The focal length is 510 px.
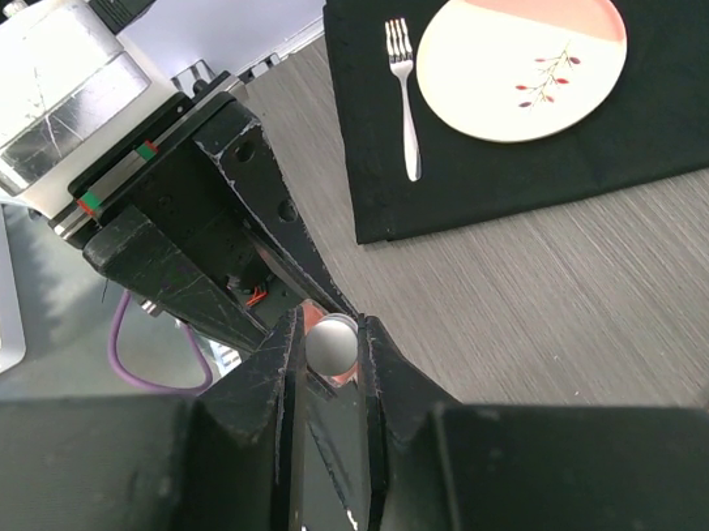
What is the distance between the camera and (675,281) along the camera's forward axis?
0.446 metres

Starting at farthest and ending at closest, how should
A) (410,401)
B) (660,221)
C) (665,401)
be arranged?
1. (660,221)
2. (665,401)
3. (410,401)

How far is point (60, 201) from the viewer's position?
15.8 cm

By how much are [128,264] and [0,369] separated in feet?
1.942

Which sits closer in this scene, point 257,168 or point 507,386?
point 257,168

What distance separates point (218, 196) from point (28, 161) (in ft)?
0.295

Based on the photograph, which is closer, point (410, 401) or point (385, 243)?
point (410, 401)

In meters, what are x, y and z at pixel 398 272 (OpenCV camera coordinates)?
(0.044, 0.007, 0.518)

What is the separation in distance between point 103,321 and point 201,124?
0.518 meters

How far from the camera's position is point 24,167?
0.107m

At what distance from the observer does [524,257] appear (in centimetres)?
48.8

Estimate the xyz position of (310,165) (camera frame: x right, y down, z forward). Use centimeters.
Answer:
(-5.1, -11.5, 58.4)

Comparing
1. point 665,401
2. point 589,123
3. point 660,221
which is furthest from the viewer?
point 589,123

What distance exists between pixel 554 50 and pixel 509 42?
4.7 cm

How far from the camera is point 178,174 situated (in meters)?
0.170

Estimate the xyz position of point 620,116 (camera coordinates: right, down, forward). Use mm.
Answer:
(256, -143, 492)

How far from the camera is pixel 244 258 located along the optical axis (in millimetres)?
232

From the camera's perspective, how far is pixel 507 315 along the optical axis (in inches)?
18.80

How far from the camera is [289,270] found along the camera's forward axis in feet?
0.682

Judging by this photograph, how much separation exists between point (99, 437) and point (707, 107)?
576 mm

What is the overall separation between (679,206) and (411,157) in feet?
0.831

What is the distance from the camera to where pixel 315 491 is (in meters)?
0.478
